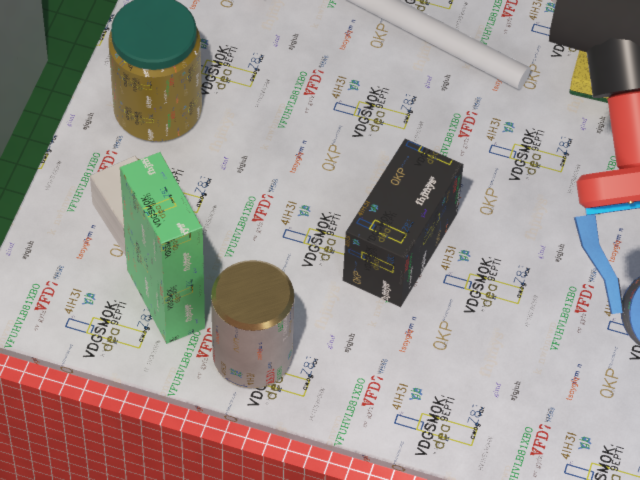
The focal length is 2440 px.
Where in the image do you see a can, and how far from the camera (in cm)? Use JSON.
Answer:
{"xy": [252, 323], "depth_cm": 214.9}

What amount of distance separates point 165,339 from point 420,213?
26.3 cm

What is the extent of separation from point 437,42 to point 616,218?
0.26 m

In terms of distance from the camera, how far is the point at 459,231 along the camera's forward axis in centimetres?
234.1

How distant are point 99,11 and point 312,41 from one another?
3.832ft

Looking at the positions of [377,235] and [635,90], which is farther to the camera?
[377,235]

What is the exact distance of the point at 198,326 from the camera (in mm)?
2264

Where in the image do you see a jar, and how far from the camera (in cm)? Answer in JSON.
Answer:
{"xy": [155, 69], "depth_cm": 229.3}

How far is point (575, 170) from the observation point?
2384 mm

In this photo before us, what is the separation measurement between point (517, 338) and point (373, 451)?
0.599ft

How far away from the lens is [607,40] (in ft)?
6.37

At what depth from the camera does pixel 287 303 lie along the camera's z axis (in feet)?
7.09

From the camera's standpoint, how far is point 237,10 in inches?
97.77

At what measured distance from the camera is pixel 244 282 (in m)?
2.17

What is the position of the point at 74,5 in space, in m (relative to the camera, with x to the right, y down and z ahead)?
(-0.361, -0.345, 3.585)

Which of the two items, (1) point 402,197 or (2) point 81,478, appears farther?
(1) point 402,197

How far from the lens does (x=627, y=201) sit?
6.387 feet

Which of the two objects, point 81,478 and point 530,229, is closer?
point 81,478

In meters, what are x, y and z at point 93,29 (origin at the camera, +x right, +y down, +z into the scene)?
(-0.331, -0.308, 3.561)
